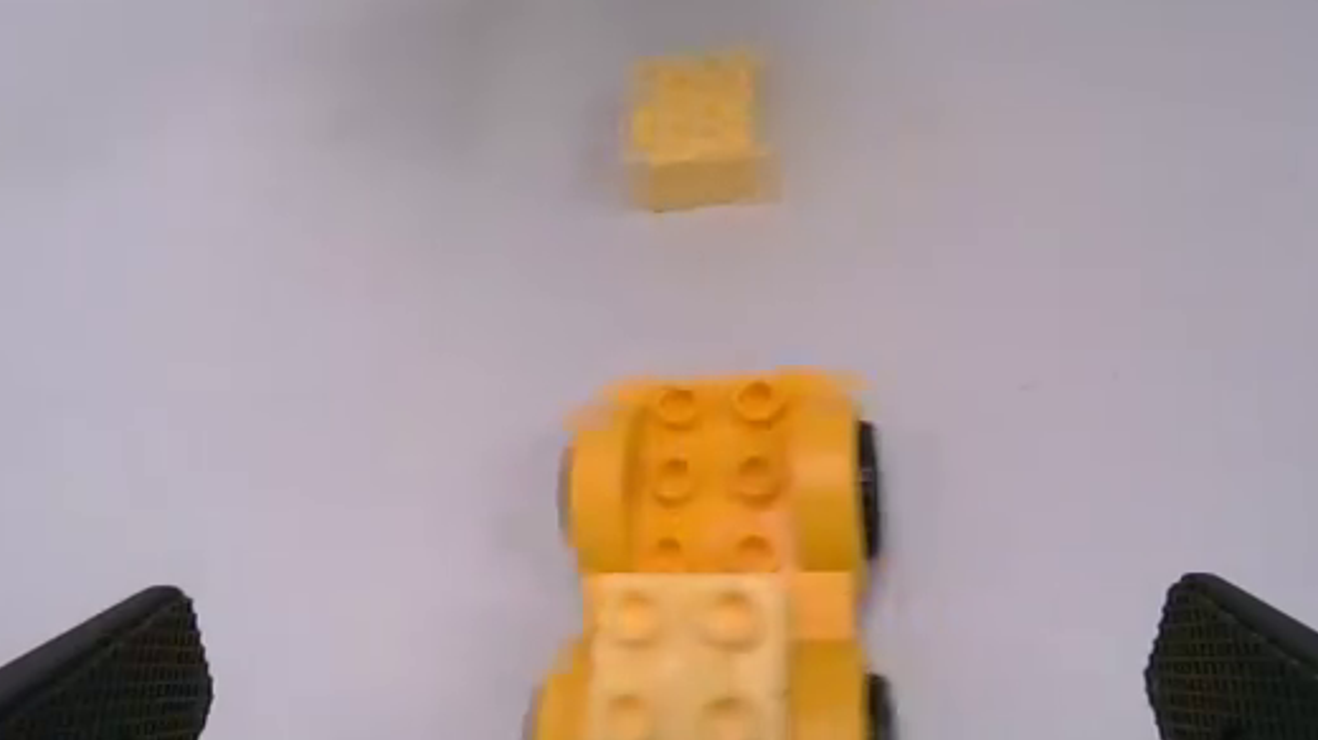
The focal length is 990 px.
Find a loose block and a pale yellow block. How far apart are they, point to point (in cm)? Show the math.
Loose block: pixel (700, 133), depth ≈ 24.8 cm
Pale yellow block: pixel (683, 738), depth ≈ 15.1 cm
Gap across the image ≈ 10.7 cm
Depth gap = 24.8 - 15.1 = 9.7 cm
Total distance = √(gap across the image² + depth gap²) = √(10.7² + 9.7²) = 14.4 cm
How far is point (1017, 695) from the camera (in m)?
0.179
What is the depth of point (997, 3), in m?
0.277
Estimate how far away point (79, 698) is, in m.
0.076
